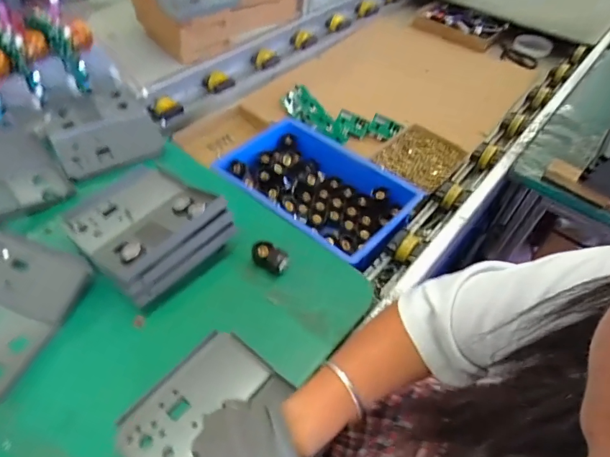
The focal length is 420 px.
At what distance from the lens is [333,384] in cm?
38.5

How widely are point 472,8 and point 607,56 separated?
414mm

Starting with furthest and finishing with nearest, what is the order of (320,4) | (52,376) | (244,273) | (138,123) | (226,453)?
(320,4), (138,123), (244,273), (52,376), (226,453)

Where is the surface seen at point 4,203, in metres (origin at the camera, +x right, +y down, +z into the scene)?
(-0.424, -0.035, 0.583)

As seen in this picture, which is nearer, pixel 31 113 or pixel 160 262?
pixel 160 262

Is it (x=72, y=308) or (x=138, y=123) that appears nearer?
(x=72, y=308)

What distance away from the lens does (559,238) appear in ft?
2.634

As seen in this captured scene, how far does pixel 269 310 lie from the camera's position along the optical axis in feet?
1.724

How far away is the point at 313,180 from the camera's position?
75.6 cm

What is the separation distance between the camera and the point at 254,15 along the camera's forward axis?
107.8 cm

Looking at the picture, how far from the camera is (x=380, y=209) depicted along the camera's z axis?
722 mm

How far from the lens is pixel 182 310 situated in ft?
1.669

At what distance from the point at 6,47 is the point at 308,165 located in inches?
20.49

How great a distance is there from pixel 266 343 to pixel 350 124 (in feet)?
1.782

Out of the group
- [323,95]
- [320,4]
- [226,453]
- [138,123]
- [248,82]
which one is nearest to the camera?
[226,453]

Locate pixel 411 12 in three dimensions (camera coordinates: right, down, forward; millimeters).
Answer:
(323, -661, 1294)

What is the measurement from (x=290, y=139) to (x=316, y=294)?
35.7 cm

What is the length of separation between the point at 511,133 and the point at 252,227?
0.658m

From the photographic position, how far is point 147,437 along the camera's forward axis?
41.1 centimetres

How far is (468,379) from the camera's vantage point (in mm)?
393

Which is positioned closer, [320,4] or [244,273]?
[244,273]

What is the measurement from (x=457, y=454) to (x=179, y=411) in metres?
0.281

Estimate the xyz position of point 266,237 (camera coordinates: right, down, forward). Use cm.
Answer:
(-5.3, 1.2, 57.1)
